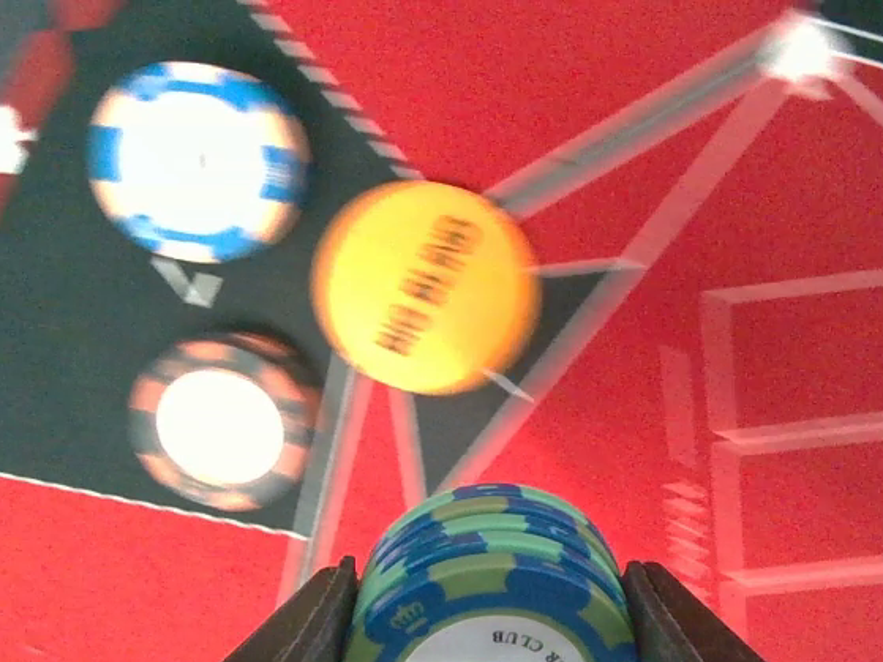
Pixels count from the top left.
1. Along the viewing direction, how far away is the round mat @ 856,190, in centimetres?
14.0 centimetres
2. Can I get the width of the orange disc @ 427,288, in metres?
0.054 metres
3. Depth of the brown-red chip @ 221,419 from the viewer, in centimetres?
14.3 centimetres
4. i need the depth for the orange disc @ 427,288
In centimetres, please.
14.2 centimetres
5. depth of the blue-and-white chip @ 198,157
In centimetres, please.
12.6 centimetres
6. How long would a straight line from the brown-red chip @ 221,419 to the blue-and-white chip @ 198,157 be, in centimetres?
5.7 centimetres
